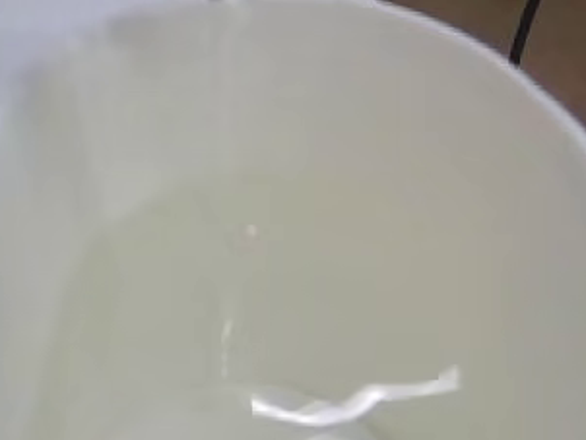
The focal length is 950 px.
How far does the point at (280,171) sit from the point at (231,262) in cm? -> ~1.7cm
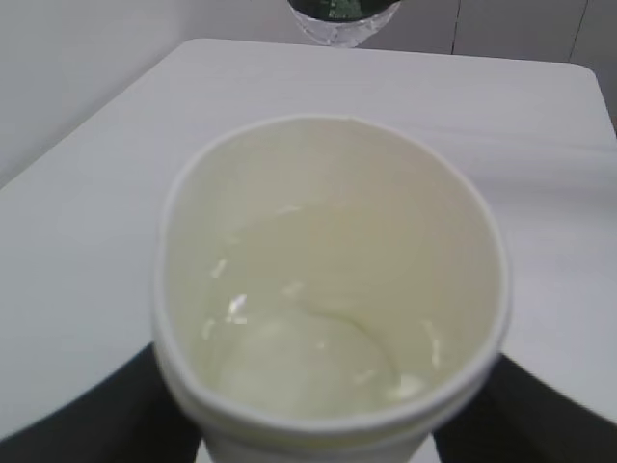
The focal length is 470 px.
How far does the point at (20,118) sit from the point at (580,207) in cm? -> ~56.2cm
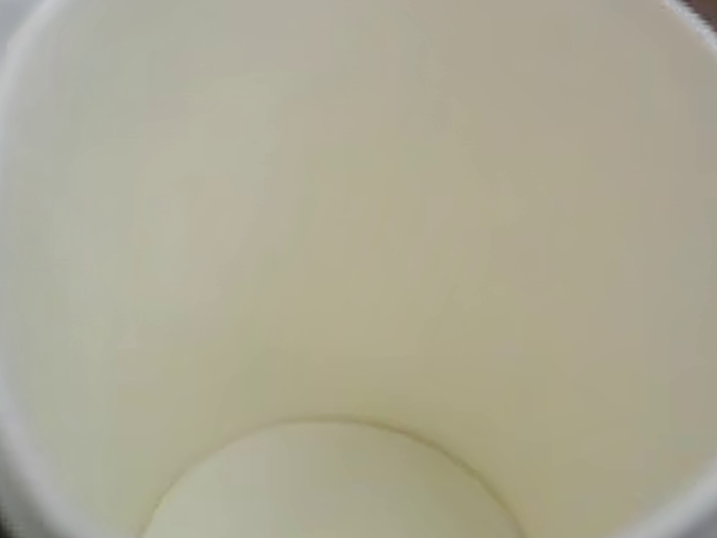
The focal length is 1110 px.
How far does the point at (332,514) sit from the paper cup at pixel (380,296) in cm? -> ~2.8cm
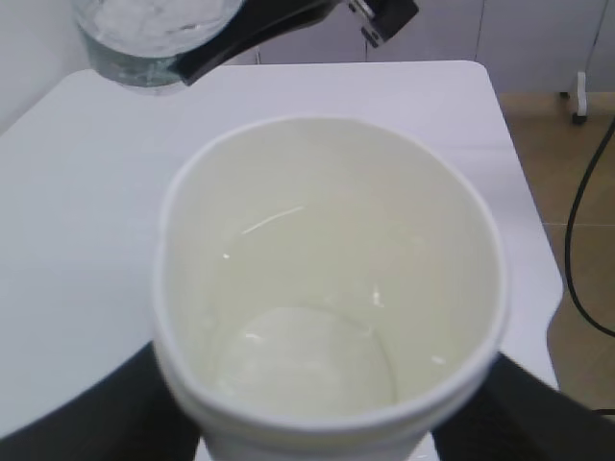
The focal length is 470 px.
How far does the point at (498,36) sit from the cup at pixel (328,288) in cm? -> ~193.0cm
